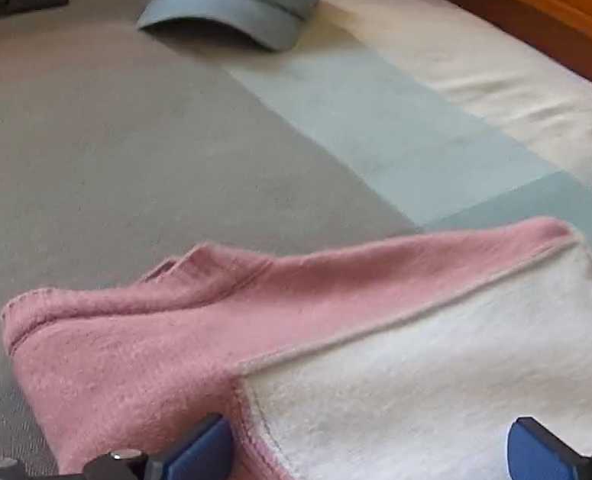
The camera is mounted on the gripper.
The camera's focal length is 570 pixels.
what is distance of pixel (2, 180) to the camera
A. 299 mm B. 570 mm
A. 299 mm

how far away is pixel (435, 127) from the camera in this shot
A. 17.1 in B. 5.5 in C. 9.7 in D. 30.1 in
A. 17.1 in

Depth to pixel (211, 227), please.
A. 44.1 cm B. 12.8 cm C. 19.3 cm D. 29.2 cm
D. 29.2 cm

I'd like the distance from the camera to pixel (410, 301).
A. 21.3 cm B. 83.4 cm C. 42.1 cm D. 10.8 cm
A. 21.3 cm

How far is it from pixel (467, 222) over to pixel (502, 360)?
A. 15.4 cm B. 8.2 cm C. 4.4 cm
A. 15.4 cm

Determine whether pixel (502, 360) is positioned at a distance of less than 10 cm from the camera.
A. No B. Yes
A. No

